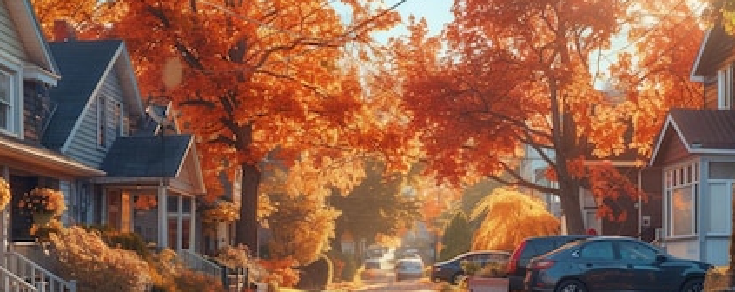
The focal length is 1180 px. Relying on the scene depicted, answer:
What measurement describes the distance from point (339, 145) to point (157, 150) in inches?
385

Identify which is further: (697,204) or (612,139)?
(612,139)

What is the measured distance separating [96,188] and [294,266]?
71.6 ft

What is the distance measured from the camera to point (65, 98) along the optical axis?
92.0ft

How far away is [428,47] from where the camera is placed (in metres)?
37.5

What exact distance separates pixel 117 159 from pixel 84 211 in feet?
5.96

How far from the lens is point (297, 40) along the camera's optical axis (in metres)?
34.8

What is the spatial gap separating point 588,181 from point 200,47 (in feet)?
45.0

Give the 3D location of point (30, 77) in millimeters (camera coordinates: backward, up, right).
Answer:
(-24969, 1444, -7099)

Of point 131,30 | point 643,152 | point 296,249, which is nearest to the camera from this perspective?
point 131,30

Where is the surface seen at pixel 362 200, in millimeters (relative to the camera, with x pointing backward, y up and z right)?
(-72842, -3385, -321)

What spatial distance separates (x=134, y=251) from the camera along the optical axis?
23.9 metres

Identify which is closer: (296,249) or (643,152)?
(643,152)

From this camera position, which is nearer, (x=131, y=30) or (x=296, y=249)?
(x=131, y=30)

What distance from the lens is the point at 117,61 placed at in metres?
30.8

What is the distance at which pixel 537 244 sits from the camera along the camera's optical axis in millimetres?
30179

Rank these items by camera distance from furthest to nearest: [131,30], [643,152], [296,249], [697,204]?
1. [296,249]
2. [643,152]
3. [131,30]
4. [697,204]

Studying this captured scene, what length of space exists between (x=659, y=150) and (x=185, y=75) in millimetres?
13607

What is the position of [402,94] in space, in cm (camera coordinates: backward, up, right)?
(-3755, 163, 111)

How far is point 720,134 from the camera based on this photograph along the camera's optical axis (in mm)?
28022

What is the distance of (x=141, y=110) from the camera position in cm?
3312

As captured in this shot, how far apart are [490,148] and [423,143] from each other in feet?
7.33

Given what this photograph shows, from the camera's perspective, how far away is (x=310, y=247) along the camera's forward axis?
49447mm
